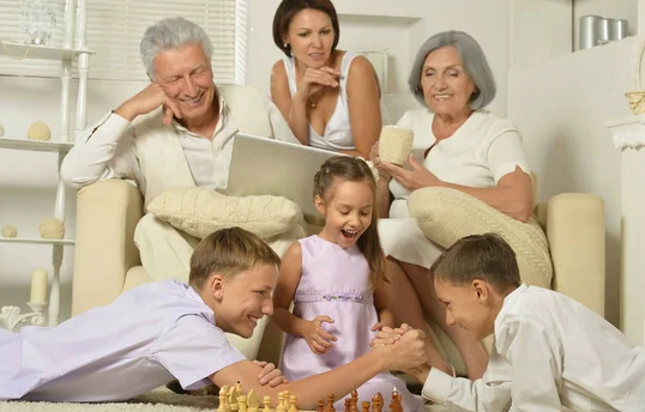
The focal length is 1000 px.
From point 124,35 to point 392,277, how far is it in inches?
81.3

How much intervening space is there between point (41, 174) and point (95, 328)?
7.12 ft

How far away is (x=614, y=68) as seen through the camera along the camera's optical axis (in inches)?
140

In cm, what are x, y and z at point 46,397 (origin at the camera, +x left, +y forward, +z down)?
(60, 218, 42)

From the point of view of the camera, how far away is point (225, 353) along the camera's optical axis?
1.96 meters

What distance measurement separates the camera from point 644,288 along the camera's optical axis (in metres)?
2.77

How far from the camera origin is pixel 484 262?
6.70 feet

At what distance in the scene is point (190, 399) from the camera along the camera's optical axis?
236cm

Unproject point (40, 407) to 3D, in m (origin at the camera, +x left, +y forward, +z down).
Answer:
(0.56, 2.01, 0.40)

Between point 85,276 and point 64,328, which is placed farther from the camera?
point 85,276

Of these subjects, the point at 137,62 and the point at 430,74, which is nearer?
the point at 430,74

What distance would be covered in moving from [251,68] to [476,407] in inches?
89.3

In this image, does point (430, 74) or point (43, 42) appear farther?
point (43, 42)

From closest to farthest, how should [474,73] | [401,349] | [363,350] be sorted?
[401,349] < [363,350] < [474,73]

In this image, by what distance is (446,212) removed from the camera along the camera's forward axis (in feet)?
8.44

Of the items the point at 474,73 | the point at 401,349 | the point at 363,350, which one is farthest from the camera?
the point at 474,73

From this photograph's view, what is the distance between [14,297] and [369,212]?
85.3 inches

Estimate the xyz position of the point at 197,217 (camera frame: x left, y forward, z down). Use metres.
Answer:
(0.33, 2.63, 0.03)

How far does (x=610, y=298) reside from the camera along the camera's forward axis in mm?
3459

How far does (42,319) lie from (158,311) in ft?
5.61

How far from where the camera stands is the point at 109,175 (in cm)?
299

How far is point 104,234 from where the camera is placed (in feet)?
8.98

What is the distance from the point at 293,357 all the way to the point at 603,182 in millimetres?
1731
